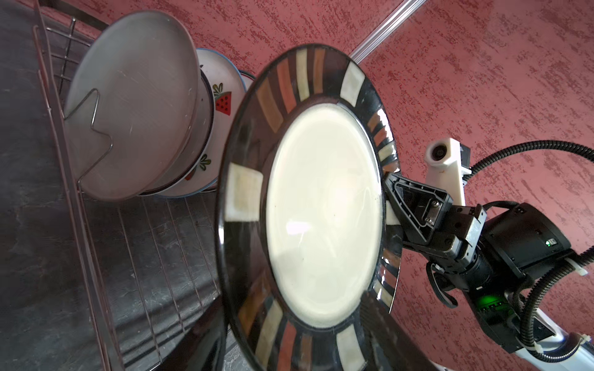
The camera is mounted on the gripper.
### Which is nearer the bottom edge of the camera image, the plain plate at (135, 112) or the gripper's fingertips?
The gripper's fingertips are closer to the bottom edge than the plain plate at (135, 112).

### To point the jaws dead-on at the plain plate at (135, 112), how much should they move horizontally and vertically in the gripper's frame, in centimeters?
17.7 centimeters left and 5.1 centimeters up.

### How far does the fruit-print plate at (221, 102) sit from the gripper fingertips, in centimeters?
Close to 27.3 centimeters.

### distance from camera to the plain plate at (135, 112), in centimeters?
Its depth is about 23.6 centimeters.

